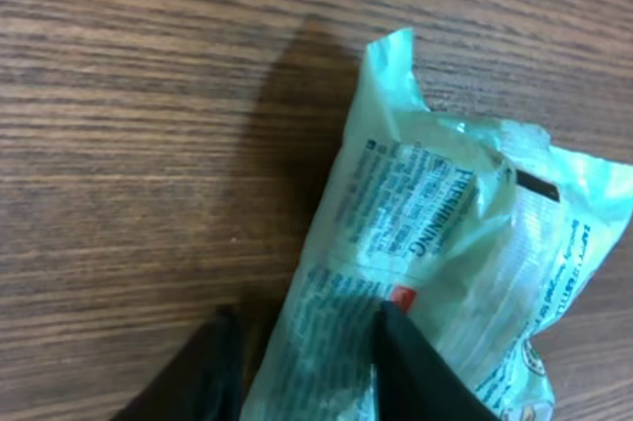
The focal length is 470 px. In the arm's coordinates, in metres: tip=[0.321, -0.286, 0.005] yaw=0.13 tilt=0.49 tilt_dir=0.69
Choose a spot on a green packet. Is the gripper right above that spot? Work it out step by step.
Green packet: pixel (471, 218)
Where the gripper would land: (305, 328)
Error right in the picture ≈ 0.025 m
Error up in the picture ≈ 0.025 m
Picture right, in the arm's axes = (cos(yaw), sin(yaw)) = (cos(0.13), sin(0.13)) = (0.992, 0.130)
Picture up, in the arm's axes = (-sin(yaw), cos(yaw)) = (-0.130, 0.992)
Move = error right · picture right + error up · picture up = 0.025 · (0.992, 0.130) + 0.025 · (-0.130, 0.992) = (0.022, 0.028) m
New position = tip + move = (0.321, -0.286) + (0.022, 0.028) = (0.343, -0.258) m
Length of the move = √(0.022² + 0.028²) = 0.036 m
Lined up (within 0.02 m)? 0.036 ≥ 0.02, so no
